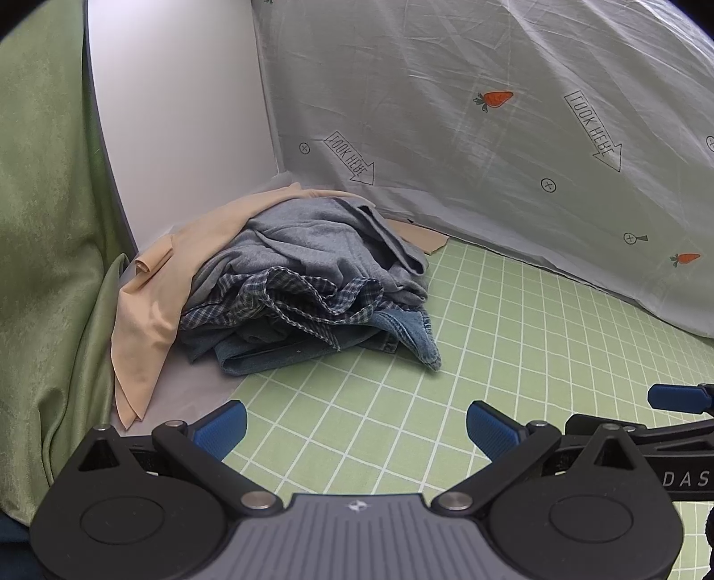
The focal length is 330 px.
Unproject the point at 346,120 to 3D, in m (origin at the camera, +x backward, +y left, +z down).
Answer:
(-0.582, 0.021, -0.412)

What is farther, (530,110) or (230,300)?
(530,110)

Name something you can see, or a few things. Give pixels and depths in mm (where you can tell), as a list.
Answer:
- beige cloth (147, 307): 335 mm
- white panel (178, 111): 420 mm
- grey sheet (491, 133): 478 mm
- blue plaid shirt (285, 299): 321 mm
- green curtain (40, 222)
- green checked mat (512, 348): 402 mm

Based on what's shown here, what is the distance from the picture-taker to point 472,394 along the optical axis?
13.59 inches

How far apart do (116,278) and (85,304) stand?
2.40 inches

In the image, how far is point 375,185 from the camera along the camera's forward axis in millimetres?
658

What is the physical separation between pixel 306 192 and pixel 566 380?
438 mm

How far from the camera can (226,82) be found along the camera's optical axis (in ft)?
1.585

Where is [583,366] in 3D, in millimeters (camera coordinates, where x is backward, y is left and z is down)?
(-379, -313, 57)

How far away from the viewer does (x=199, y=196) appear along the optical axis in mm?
521

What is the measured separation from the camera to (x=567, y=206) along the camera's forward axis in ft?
1.603

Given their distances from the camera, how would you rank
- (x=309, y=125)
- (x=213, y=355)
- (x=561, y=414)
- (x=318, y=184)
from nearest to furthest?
(x=561, y=414)
(x=213, y=355)
(x=309, y=125)
(x=318, y=184)

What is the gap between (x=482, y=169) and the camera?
53.3 centimetres

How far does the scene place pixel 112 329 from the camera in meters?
0.329

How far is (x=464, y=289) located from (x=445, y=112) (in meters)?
0.323

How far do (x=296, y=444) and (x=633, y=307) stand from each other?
2.186 feet

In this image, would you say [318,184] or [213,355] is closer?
[213,355]

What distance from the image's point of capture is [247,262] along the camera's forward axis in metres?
0.328
